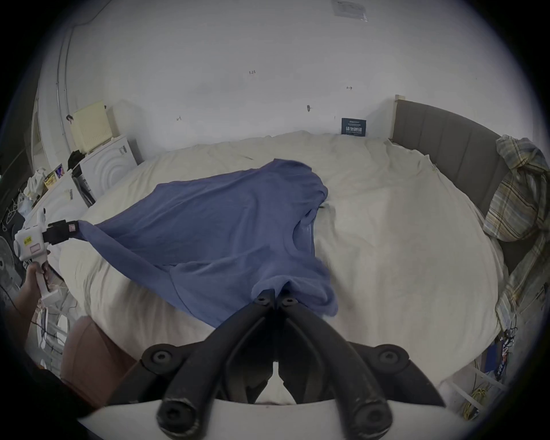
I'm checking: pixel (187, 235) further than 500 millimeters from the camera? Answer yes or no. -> No
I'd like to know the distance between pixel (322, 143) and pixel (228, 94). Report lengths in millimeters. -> 725 millimeters
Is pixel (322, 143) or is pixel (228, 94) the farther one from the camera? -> Pixel (228, 94)
